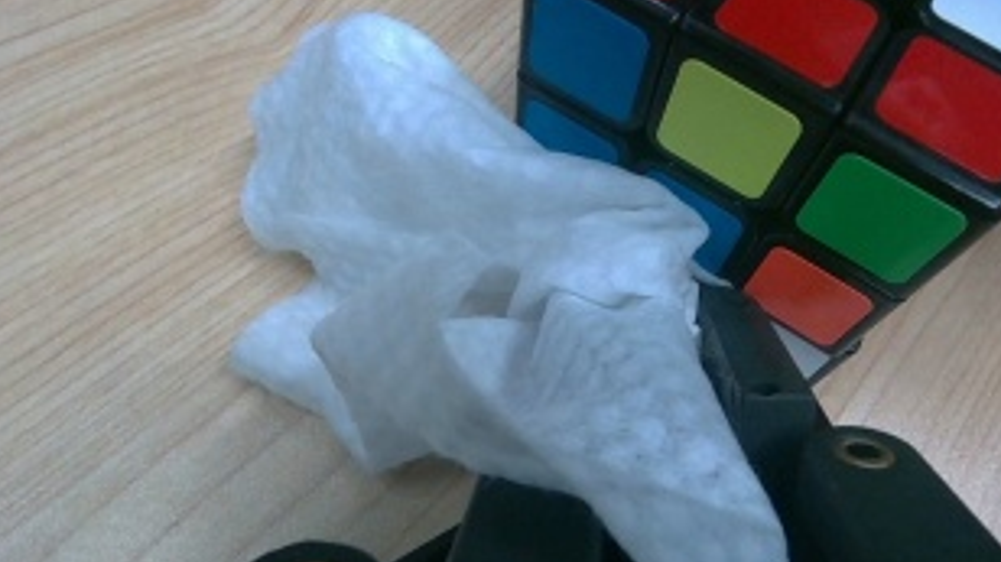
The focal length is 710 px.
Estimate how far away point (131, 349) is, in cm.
10.4
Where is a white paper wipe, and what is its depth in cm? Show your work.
Pixel: (479, 342)
Edge pixels: (482, 469), (659, 190)
Span in the image = √((659 - 482)² + (469 - 190)²) = 330 px
Physical span ≈ 3.7 cm
Depth = focal length · physical span / span in the image = 710 · 3.7 / 330 = 8.0 cm
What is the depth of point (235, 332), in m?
0.107
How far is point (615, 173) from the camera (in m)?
0.082
